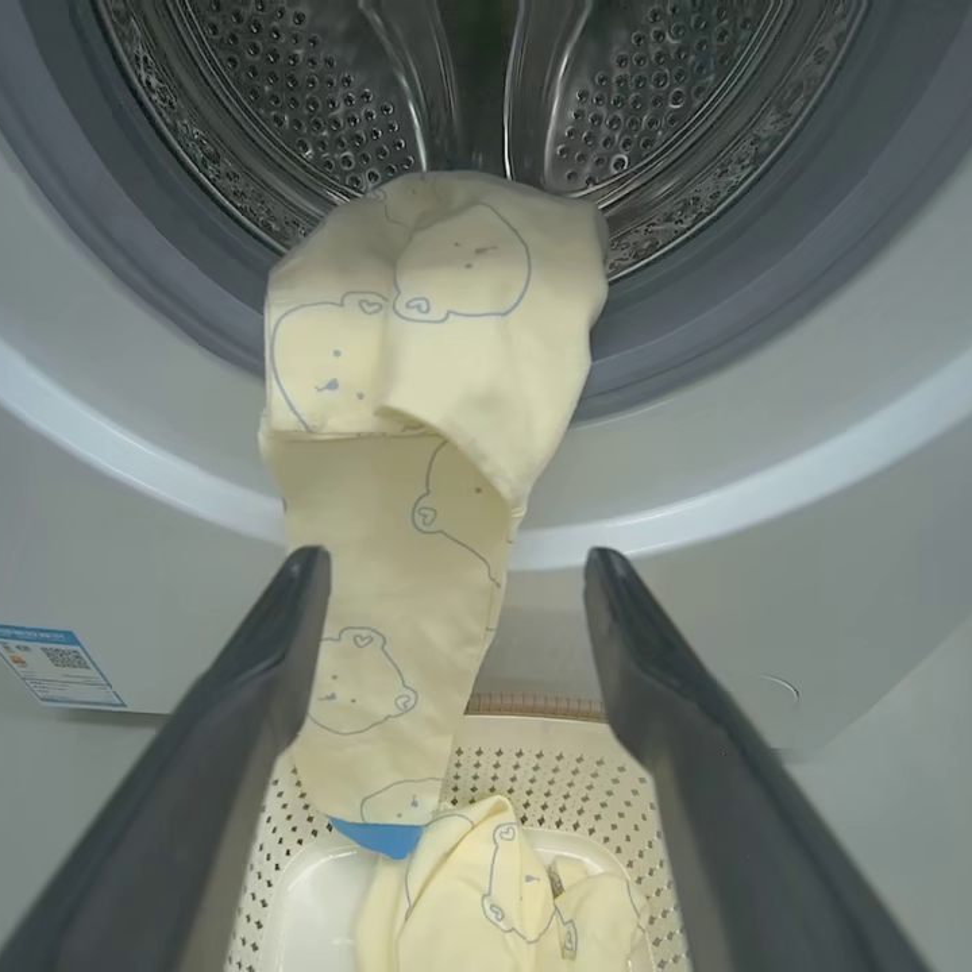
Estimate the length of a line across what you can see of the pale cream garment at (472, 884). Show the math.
Physical size: about 15.7 cm
Opposite edges: (371, 884), (625, 884)
Size in the image = 625 - 371 = 254 px
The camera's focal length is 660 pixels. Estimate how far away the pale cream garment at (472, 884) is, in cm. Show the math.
Depth = focal length * physical size / size in the image = 660 * 15.7 / 254 = 40.8 cm
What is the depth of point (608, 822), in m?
0.431
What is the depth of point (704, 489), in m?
0.314
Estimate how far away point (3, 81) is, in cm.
19.7
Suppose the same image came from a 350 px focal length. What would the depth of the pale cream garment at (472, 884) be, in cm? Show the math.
Depth = focal length * physical size / size in the image = 350 * 15.7 / 254 = 21.6 cm
